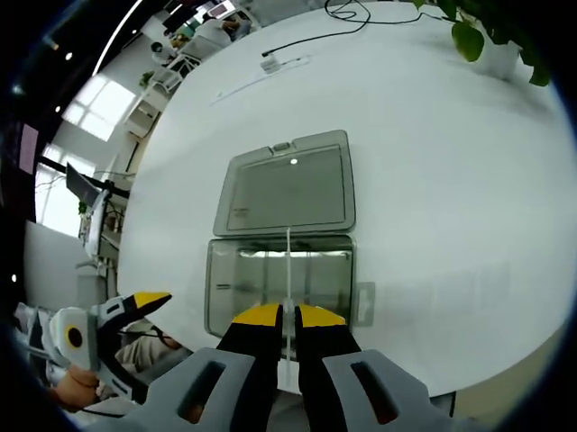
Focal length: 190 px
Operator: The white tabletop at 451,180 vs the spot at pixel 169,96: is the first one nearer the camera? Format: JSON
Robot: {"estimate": true}
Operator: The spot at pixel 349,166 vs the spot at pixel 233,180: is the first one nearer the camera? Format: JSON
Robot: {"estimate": true}
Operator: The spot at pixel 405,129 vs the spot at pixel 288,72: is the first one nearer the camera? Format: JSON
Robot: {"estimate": true}
